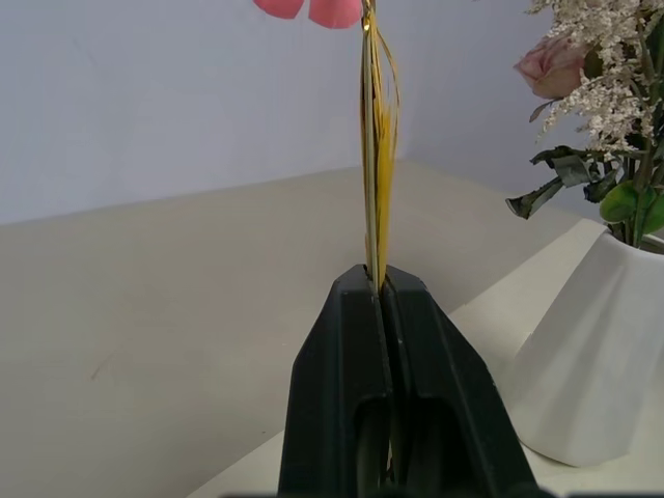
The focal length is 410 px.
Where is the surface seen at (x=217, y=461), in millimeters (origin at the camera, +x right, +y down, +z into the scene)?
(-65, 119, 230)

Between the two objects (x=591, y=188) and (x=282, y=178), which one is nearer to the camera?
(x=591, y=188)

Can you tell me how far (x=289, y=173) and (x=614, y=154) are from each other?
55.5 cm

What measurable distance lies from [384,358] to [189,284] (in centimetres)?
35.1

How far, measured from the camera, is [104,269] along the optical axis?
38.9cm

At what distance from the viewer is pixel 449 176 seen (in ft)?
2.785

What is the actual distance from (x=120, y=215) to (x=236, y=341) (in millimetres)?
277

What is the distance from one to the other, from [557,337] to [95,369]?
11.73 inches

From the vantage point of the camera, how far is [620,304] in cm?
21.4

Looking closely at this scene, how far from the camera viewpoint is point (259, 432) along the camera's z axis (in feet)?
0.822

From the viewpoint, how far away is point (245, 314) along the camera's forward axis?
1.163ft

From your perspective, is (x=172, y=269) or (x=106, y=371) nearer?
(x=106, y=371)

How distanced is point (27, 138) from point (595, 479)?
1.855 ft

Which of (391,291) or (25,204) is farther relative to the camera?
(25,204)

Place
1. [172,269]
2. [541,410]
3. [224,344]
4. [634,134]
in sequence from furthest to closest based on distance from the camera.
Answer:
[172,269]
[224,344]
[541,410]
[634,134]

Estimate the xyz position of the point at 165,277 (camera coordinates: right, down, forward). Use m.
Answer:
(-0.159, 0.026, 0.390)

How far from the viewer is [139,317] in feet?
1.087

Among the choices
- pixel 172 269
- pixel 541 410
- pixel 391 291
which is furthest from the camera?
pixel 172 269

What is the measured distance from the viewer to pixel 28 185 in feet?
1.405

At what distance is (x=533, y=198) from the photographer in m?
0.213

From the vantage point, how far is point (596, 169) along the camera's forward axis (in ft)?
0.639

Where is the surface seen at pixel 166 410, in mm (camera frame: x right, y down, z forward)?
(-104, 101, 256)

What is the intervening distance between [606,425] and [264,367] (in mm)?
223
